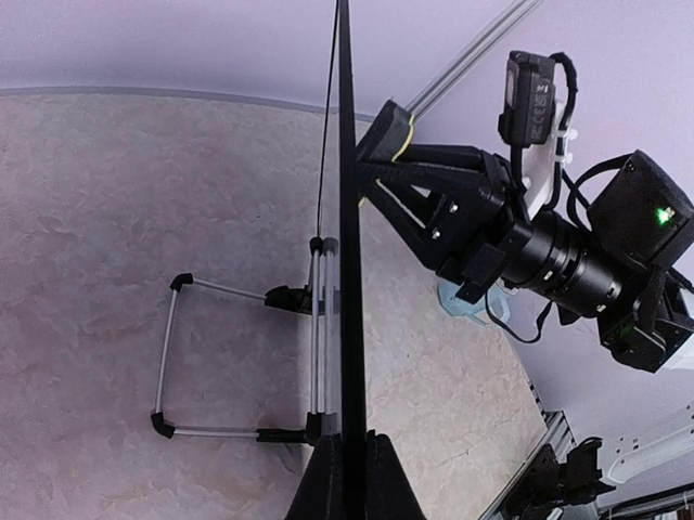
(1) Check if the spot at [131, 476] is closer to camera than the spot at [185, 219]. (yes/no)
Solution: yes
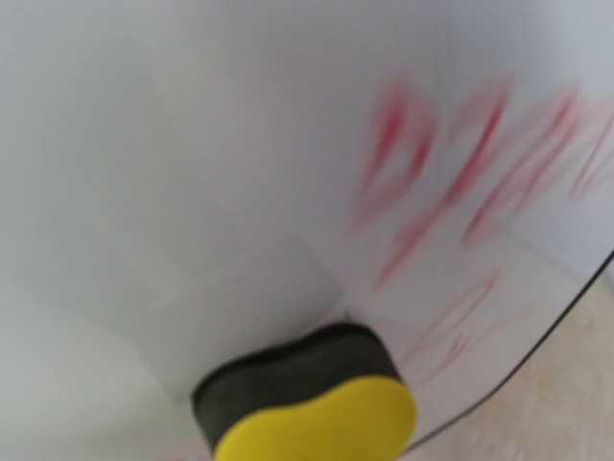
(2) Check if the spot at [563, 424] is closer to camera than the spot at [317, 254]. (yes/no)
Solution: no
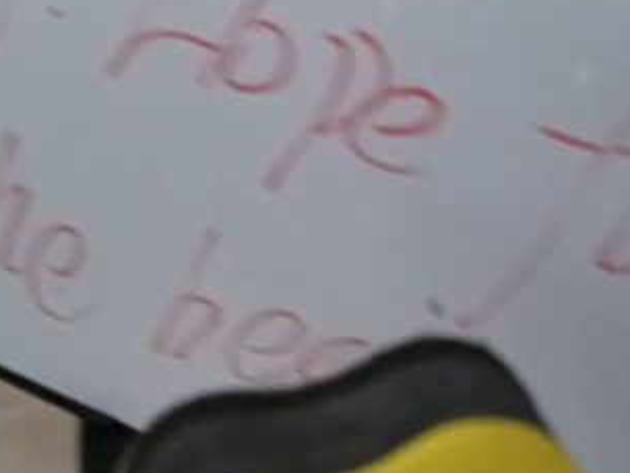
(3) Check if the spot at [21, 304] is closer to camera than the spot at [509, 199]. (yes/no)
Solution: no
